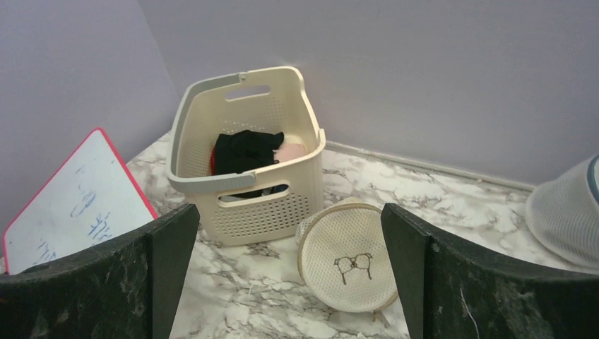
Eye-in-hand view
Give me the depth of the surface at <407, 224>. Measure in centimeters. Approximately 11.6 cm.
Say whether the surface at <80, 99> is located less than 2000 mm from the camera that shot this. yes
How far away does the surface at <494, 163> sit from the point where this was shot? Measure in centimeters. Roughly 64.6 cm from the viewpoint.
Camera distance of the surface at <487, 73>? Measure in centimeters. The surface at <487, 73> sits about 54.2 cm away.
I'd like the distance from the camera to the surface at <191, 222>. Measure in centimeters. Estimated at 14.0 cm.
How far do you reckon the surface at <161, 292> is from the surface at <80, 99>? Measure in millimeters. About 830 mm apart.
